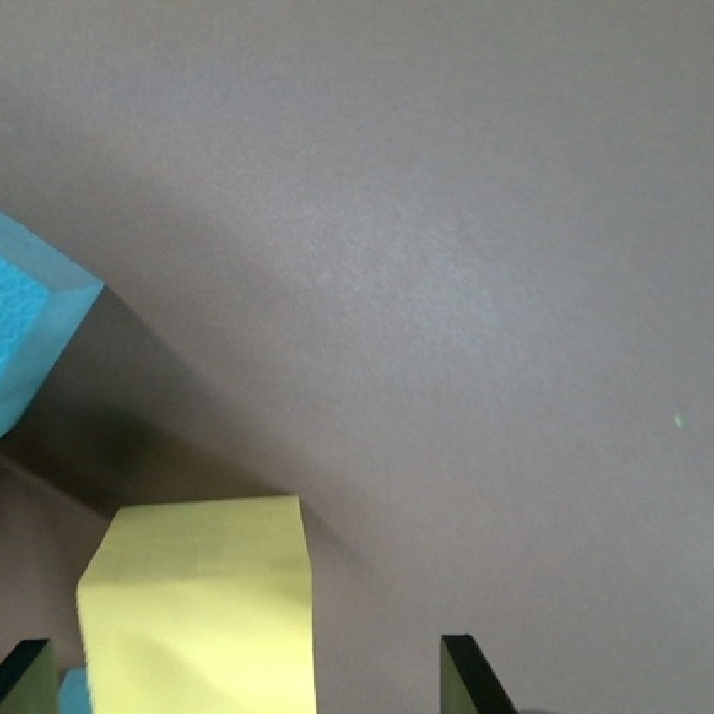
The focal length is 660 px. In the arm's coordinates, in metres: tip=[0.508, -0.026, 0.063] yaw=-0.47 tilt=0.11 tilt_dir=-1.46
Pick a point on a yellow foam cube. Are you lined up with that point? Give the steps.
Yellow foam cube: pixel (200, 630)
Going straight down, the gripper lands at: (249, 628)
Offset right in the picture ≈ -0.013 m
Offset up in the picture ≈ 0.000 m
Picture right, in the arm's axes = (cos(yaw), sin(yaw)) = (cos(-0.47), sin(-0.47)) = (0.892, -0.453)
Picture up, in the arm's axes = (-sin(yaw), cos(yaw)) = (0.453, 0.892)
Move = offset right × picture right + offset up × picture up = -0.013 × (0.892, -0.453) + 0.000 × (0.453, 0.892) = (-0.012, 0.006) m
Goal = tip + move = (0.508, -0.026) + (-0.012, 0.006) = (0.496, -0.020) m
Distance to move = √((-0.012)² + 0.006²) = 0.013 m
Lined up (within 0.02 m)? 0.013 < 0.02, so yes
